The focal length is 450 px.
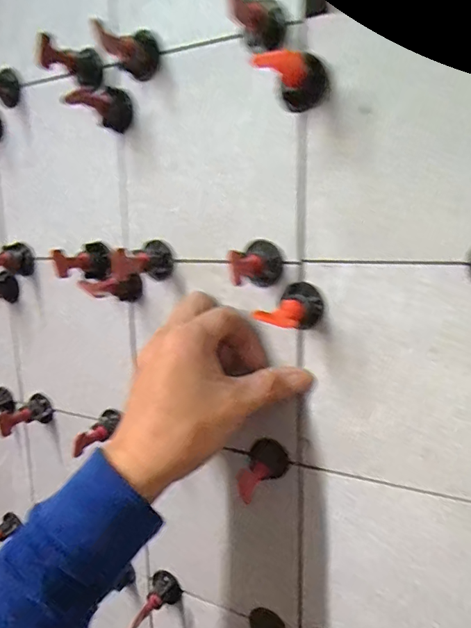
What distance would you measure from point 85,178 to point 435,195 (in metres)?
0.28

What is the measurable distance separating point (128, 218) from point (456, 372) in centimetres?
26.5

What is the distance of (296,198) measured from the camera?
11.80 inches

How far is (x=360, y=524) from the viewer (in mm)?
319

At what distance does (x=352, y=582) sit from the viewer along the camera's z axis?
330 millimetres

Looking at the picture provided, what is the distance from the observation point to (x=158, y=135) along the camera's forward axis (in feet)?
1.11

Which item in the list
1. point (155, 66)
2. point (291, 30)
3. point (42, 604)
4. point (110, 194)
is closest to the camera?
point (42, 604)

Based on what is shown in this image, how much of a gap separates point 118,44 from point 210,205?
126 mm

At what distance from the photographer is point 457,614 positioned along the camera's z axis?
0.30m

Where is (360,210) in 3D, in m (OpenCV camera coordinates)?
(0.079, -0.065, 0.282)

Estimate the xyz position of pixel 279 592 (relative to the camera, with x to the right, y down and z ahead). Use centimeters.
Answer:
(3.6, 22.7, 36.4)

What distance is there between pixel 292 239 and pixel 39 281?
24.5 centimetres

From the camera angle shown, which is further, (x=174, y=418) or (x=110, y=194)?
(x=110, y=194)

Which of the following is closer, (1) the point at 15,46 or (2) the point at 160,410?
(2) the point at 160,410

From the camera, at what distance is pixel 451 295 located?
0.872 feet

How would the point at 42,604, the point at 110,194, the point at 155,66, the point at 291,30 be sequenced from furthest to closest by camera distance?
the point at 110,194
the point at 155,66
the point at 291,30
the point at 42,604

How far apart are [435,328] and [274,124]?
168 millimetres

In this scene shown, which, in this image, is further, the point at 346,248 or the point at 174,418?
the point at 346,248

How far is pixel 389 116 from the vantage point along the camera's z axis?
26.4 centimetres

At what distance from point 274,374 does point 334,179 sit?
13.3cm

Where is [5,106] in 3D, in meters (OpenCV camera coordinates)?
(-0.206, -0.186, 0.402)

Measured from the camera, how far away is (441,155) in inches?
10.07

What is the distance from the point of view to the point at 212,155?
0.33 meters
